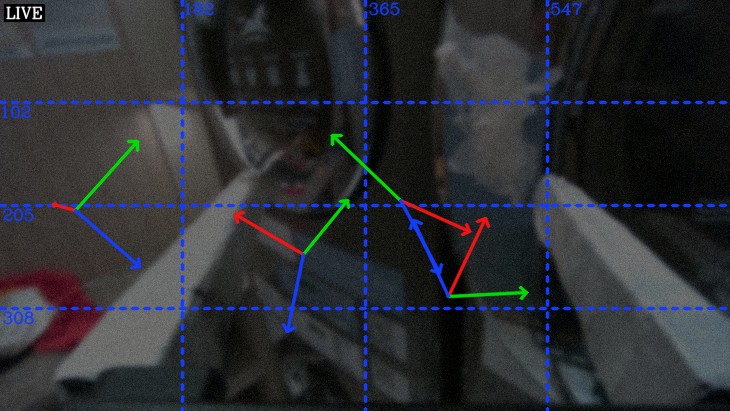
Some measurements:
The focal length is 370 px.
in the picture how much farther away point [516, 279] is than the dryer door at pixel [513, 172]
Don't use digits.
Two inches
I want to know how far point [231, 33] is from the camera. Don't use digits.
Twenty-seven inches
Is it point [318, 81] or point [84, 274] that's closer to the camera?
Point [318, 81]
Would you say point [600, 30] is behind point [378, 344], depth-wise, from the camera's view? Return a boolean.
False
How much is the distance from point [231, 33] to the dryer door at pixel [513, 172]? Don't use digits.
Twenty-two inches
